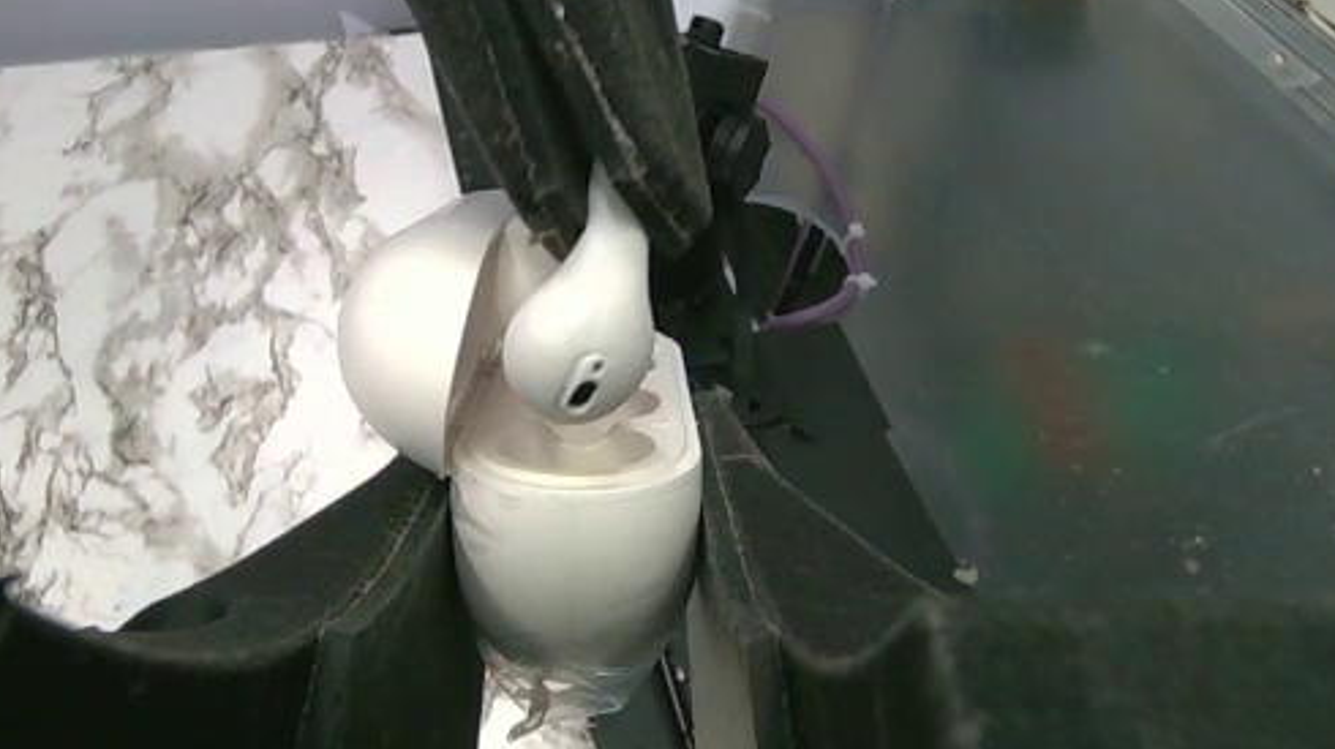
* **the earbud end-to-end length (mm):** 18
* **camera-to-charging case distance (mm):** 97
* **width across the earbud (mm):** 11
